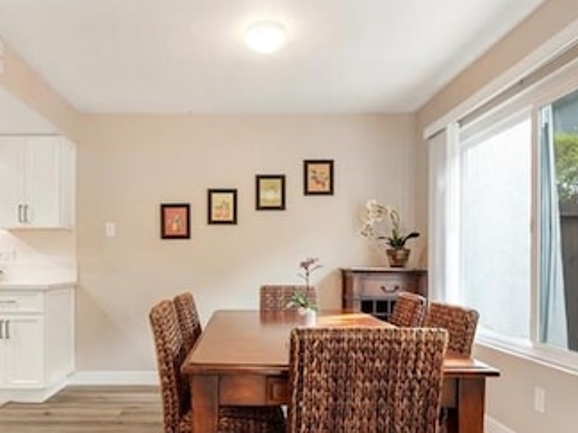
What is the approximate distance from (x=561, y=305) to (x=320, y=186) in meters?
2.24

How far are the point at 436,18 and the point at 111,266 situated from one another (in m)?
3.14

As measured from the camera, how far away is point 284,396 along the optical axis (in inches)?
57.6

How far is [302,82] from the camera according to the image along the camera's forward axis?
12.2 feet

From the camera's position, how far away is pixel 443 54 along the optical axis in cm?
335

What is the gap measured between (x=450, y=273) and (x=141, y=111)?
295 cm

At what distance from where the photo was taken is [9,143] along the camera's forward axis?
3.78 meters

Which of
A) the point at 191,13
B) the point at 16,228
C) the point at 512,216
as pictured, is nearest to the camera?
the point at 191,13

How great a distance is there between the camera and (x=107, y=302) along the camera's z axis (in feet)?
13.4

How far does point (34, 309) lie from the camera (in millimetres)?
3468

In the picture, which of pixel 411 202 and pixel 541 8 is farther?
pixel 411 202

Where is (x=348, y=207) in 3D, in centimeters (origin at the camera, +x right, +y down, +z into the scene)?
(51, -6, 441)

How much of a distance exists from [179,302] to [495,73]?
2.41 metres

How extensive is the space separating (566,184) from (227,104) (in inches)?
102

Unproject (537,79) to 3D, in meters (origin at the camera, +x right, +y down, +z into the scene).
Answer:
(1.33, -0.73, 2.85)

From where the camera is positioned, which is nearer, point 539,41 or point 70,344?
point 539,41

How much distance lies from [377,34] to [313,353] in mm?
2334

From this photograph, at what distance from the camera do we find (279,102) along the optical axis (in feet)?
13.6

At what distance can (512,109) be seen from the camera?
10.3 feet

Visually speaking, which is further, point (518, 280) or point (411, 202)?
point (411, 202)

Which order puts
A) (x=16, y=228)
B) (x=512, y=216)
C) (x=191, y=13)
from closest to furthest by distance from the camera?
(x=191, y=13)
(x=512, y=216)
(x=16, y=228)

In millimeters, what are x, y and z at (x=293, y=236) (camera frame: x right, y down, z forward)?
(12, 199, 4330)

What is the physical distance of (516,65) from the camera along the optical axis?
2.93 metres
